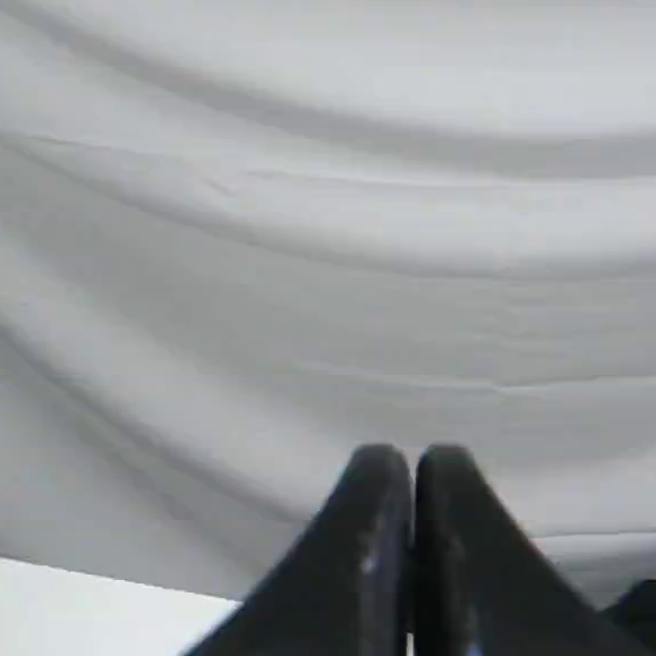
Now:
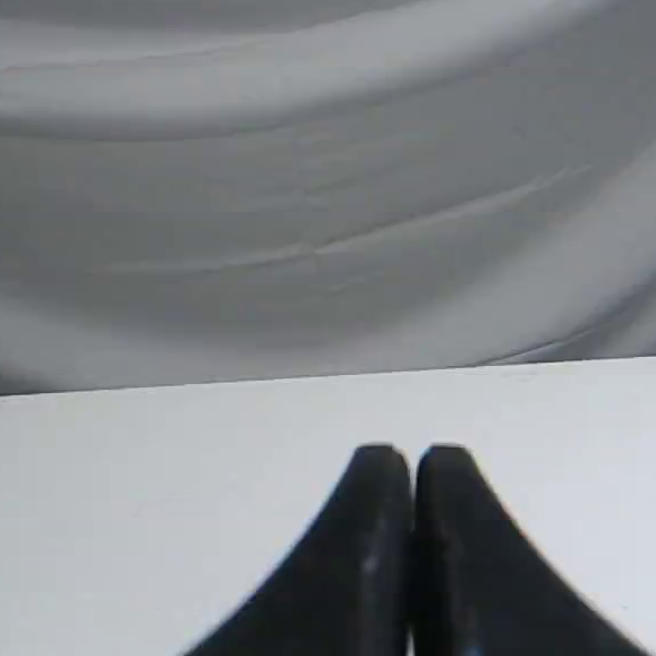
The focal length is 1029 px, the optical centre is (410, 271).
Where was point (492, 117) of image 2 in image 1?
out of view
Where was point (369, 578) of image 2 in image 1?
on the gripper
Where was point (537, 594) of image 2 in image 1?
on the gripper
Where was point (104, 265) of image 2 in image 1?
[289, 361]
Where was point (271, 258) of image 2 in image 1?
[453, 387]
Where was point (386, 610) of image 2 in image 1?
on the gripper
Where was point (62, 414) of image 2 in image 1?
hidden
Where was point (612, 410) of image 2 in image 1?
out of view
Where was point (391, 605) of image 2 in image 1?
on the gripper
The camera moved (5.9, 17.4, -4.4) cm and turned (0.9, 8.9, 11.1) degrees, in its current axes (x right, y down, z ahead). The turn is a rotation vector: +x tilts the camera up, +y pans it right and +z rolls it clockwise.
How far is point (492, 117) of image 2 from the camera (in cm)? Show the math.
In image 1: out of view, so can't triangulate
Depth ≈ 117.7 cm
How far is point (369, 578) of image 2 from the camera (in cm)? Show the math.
In image 1: it moves with the camera, so can't triangulate
Depth ≈ 8.4 cm
